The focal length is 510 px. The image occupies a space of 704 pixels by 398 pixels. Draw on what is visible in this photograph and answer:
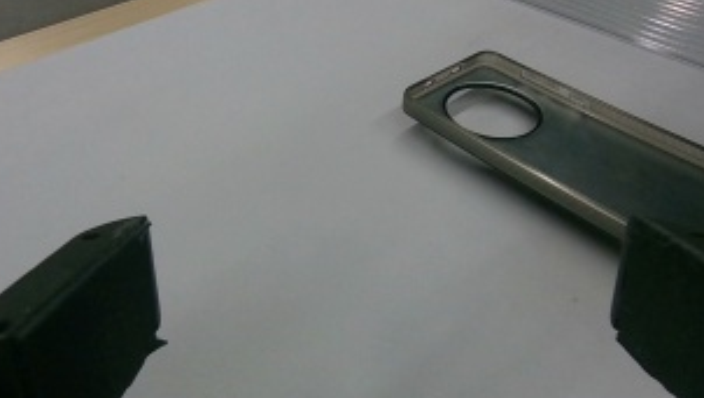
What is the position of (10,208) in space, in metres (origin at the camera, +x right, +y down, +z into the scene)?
(-0.167, 0.005, 0.244)

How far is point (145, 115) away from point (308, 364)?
0.192 m

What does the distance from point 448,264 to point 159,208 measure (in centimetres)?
14.0

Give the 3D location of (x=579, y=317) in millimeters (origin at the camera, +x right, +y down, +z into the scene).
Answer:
(90, 47, 202)

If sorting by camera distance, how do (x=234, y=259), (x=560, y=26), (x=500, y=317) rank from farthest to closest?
1. (x=560, y=26)
2. (x=234, y=259)
3. (x=500, y=317)

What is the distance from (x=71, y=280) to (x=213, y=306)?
0.469 feet

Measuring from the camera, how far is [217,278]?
0.707 feet

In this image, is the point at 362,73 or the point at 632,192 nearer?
the point at 632,192

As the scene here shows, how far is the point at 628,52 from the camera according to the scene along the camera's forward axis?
35.0 centimetres

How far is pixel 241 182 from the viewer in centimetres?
25.9

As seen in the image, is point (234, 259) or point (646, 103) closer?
point (234, 259)

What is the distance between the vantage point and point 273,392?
179 mm

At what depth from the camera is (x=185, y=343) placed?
0.633 ft

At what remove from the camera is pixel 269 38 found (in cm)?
36.6

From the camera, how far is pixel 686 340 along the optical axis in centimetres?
7.8

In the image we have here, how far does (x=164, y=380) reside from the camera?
182 mm

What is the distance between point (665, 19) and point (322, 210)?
0.958 feet

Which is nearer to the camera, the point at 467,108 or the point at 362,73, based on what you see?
the point at 467,108

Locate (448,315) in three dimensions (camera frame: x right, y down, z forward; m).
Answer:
(0.039, 0.047, 0.203)

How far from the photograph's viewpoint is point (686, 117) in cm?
29.7

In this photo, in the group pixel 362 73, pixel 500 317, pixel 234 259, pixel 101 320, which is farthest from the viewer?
pixel 362 73

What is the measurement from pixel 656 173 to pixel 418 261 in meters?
0.135

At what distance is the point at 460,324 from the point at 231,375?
0.293 ft
